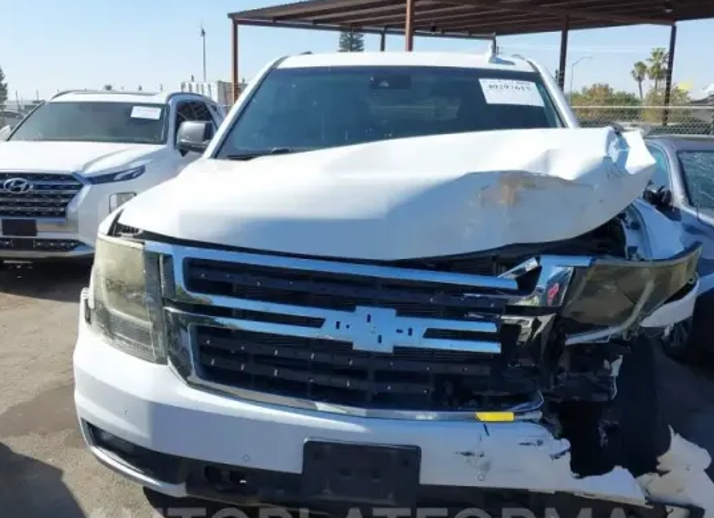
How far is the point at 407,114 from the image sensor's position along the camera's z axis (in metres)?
3.95

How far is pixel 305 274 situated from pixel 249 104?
6.62 ft

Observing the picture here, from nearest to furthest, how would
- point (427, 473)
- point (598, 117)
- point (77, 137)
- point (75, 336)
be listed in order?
point (427, 473)
point (75, 336)
point (77, 137)
point (598, 117)

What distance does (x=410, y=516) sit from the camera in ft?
7.75

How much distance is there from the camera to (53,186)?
254 inches

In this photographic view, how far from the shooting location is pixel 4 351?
201 inches

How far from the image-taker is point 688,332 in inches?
198

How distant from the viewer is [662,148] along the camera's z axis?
6005 mm

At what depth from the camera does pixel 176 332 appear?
2367 mm

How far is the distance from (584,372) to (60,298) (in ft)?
17.0

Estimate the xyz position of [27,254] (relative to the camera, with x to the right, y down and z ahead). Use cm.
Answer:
(-284, -4, 657)

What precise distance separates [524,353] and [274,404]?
77 centimetres

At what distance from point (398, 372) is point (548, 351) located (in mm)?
485

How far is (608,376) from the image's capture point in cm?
247

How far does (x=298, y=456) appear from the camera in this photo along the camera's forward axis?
7.23 ft

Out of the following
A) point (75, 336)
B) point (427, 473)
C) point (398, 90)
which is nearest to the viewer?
point (427, 473)

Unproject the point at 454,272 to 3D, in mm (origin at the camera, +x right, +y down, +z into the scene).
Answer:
(293, 42, 2298)

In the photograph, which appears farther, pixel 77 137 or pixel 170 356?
pixel 77 137

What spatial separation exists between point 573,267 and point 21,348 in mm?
4144

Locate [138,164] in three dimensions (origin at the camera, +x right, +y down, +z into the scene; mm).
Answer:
(-2007, -875, 7013)

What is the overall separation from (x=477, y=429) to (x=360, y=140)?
6.19 ft

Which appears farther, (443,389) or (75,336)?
(75,336)

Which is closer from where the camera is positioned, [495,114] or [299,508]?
[299,508]
